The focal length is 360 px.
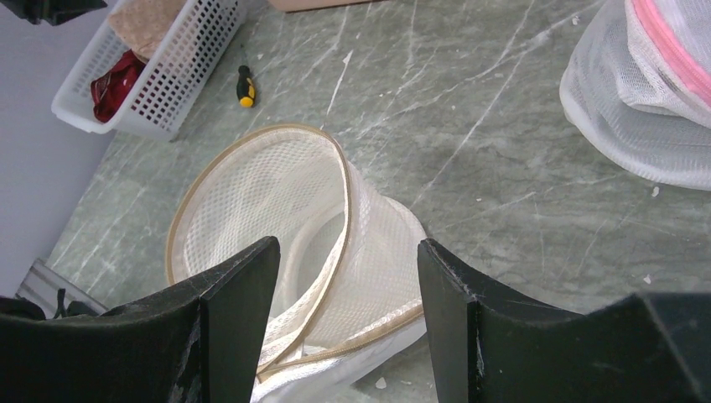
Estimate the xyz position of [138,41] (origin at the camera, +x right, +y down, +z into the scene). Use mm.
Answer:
(-365, -258, 588)

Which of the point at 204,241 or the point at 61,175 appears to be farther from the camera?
the point at 61,175

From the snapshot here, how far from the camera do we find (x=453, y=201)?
342mm

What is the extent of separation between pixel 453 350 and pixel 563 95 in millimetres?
255

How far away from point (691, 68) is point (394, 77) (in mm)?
296

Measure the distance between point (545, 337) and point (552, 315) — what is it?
0.027m

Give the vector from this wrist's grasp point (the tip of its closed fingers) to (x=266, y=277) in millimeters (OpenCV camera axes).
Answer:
(-29, 9, -19)

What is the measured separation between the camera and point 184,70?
56.2 cm

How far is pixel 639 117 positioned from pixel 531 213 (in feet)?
0.378

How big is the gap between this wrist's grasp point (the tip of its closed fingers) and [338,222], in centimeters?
23.8

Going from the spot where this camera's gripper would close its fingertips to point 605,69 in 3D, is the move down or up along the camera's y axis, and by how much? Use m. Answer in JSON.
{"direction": "up", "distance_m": 0.097}

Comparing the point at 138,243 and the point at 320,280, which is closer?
the point at 320,280

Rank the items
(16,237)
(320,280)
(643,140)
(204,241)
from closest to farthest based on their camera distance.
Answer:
(320,280)
(643,140)
(204,241)
(16,237)

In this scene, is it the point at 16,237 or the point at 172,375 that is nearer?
the point at 172,375

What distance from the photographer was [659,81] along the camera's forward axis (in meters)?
0.185

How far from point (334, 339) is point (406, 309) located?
4.5 cm

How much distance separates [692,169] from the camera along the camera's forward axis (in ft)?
0.736

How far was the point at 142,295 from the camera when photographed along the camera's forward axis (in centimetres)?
49.7

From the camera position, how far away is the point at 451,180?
13.78 inches

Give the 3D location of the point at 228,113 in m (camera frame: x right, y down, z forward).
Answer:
(-0.206, -0.133, 0.559)

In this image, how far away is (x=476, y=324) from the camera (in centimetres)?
7.4

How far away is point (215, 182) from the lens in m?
0.280

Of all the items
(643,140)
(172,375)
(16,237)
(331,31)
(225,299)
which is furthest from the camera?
(16,237)

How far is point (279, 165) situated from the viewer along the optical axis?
11.33 inches

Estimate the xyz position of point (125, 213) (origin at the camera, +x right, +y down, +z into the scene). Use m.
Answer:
(-0.388, 0.023, 0.590)

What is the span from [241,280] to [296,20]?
56.0 centimetres

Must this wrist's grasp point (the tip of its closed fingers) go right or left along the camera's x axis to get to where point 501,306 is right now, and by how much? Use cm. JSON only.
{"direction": "right", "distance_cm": 3.5}
